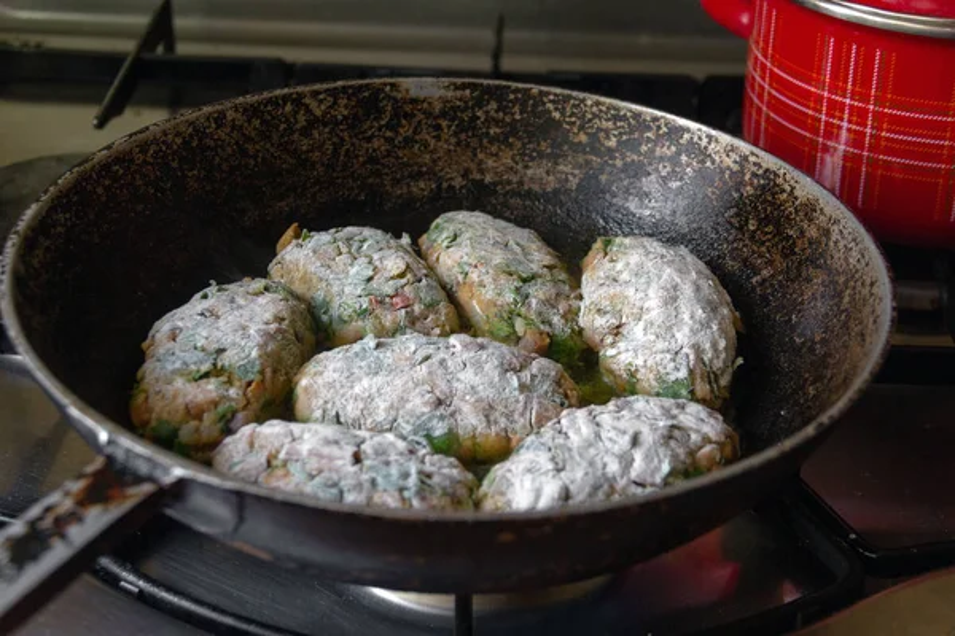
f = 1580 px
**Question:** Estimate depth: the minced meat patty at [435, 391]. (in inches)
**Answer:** about 19.4 inches

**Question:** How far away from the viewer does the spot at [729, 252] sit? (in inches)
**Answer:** about 22.4 inches

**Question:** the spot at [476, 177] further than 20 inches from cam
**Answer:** yes

